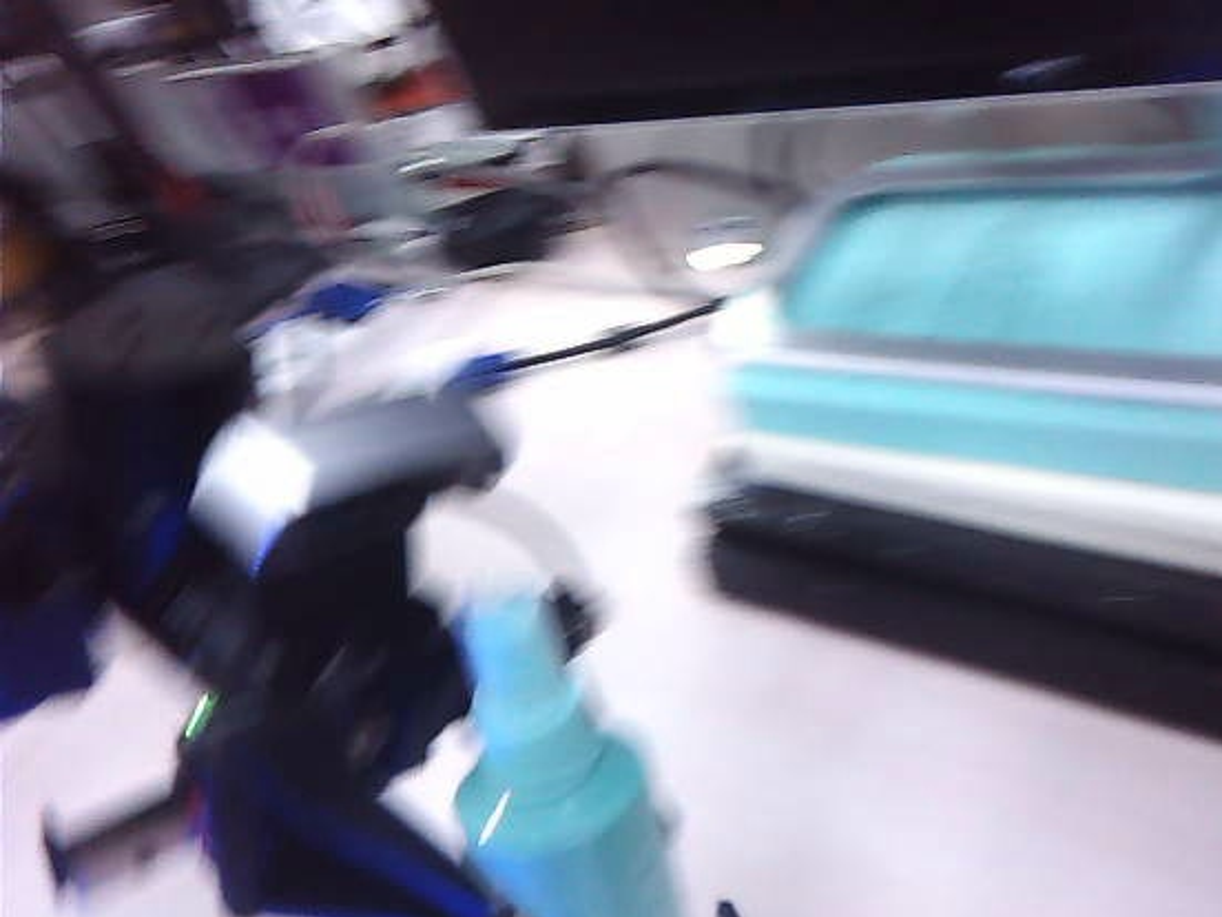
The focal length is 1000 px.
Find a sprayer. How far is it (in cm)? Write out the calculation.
Pixel: (581, 864)
Edges: (470, 858), (654, 788)
Span in the image = sqrt((654 - 470)**2 + (858 - 788)**2) = 197 px
Physical span ~ 4.5 cm
Depth = focal length * physical span / span in the image = 1000 * 4.5 / 197 = 22.8 cm
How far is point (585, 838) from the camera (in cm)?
22.3
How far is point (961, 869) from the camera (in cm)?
34.2
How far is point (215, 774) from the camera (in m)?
0.23
